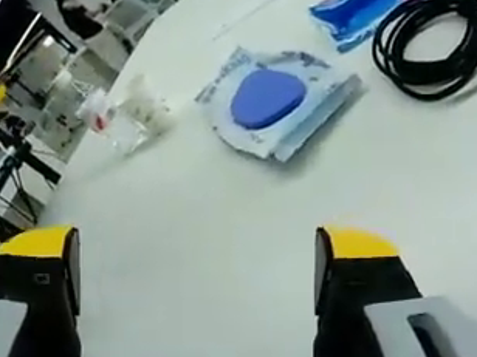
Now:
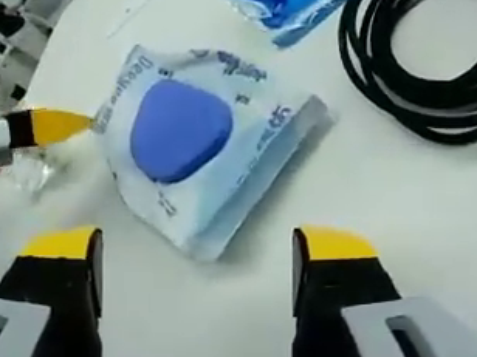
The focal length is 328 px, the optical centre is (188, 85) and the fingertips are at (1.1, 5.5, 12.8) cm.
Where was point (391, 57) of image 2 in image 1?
[402, 56]
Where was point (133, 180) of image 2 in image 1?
[232, 129]
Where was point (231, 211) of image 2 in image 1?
[301, 131]
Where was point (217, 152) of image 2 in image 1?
[294, 108]
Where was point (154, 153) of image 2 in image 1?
[248, 112]
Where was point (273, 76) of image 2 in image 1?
[334, 67]
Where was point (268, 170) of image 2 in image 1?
[324, 112]
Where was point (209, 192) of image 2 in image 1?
[286, 128]
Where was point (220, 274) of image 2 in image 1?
[286, 176]
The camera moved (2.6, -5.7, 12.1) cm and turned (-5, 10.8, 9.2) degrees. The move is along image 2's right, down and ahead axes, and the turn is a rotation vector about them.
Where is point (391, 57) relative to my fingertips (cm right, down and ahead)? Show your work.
Same point in image 1: (402, 56)
Lens distortion: too large to triangulate
Estimated depth ≈ 13.7 cm
Right of the camera ≈ 9.8 cm
Down from the camera ≈ -1.4 cm
Offset = (right, down, depth) - fingertips = (9.8, -1.4, 13.7) - (1.1, 5.5, 12.8) = (8.7, -6.9, 0.9) cm
Would closing now pinch that exact spot? no
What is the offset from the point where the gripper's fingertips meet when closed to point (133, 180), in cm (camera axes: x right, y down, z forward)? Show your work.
Same point in image 1: (232, 129)
Lens distortion: small
Corrected for the turn = (232, 129) rotated by (5, -10.8, -9.2) degrees = (174, 97)
Parallax in y = 97 - 180 = -83 px
Pixels from centre = 97 - 85 = 12 px
Depth = (focal length × move down - pixels from centre × move ahead) / parallax = (328 × (-5.7) - 12 × 12.1) / (-83) = (-1869.6 - 145.2) / (-83) = -2014.8 / (-83) = 24.3 cm
Right of the camera ≈ -4.2 cm
Down from the camera ≈ 7.3 cm
Offset = (right, down, depth) - fingertips = (-4.2, 7.3, 24.3) - (1.1, 5.5, 12.8) = (-5.3, 1.8, 11.5) cm
Would closing now pinch that exact spot? no
